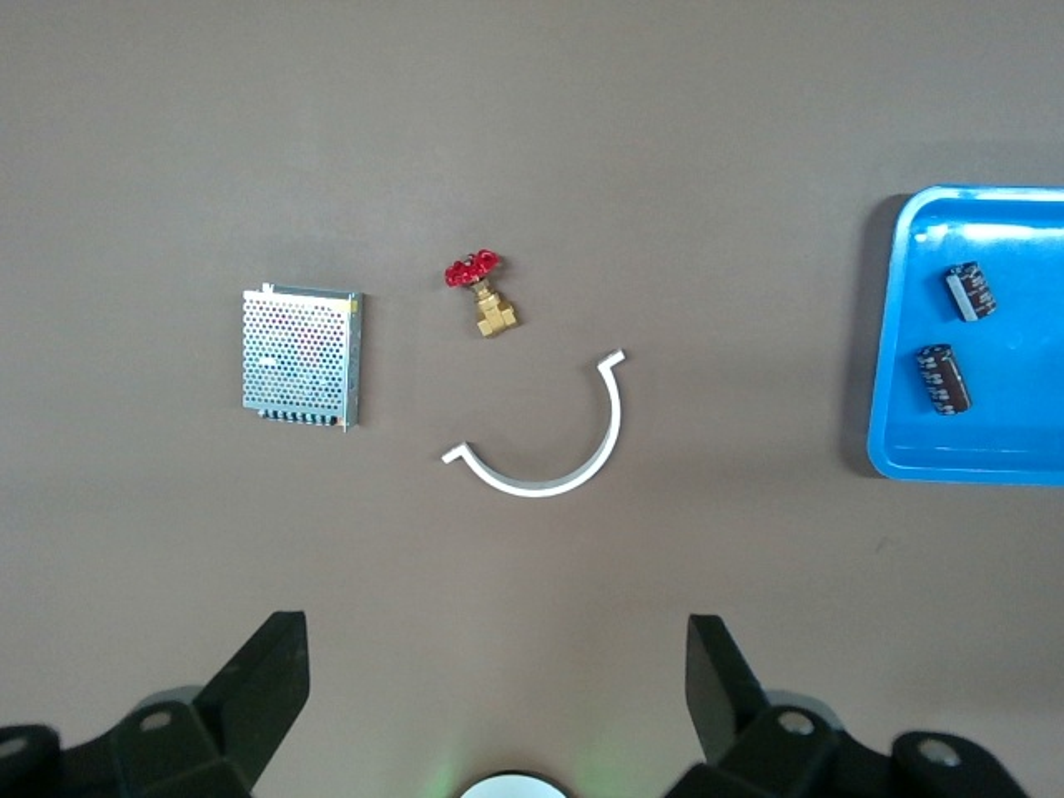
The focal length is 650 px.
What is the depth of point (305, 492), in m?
0.657
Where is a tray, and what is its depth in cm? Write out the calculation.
Position in the image: (1006, 441)
Edges: (965, 187), (965, 481)
Size in the image = 481 - 187 = 294 px
Real size ≈ 26.5 cm
Depth = focal length × real size / size in the image = 650 × 26.5 / 294 = 58.6 cm
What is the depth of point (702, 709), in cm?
13.6
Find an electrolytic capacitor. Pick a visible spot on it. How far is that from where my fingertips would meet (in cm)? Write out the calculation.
Where the fingertips would meet: at (496, 649), depth ≈ 16.4 cm
Electrolytic capacitor: at (936, 361), depth ≈ 58.1 cm
Ahead = object depth - fingertip depth = 58.1 - 16.4 = 41.7 cm
Right of the fingertips ≈ 37.3 cm
Down from the fingertips ≈ -10.3 cm
Distance = √(ahead² + right² + down²) = √(41.7² + 37.3² + (-10.3)²) = 56.9 cm
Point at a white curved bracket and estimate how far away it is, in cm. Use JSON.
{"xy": [511, 486], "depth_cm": 62.6}
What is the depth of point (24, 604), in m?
0.695
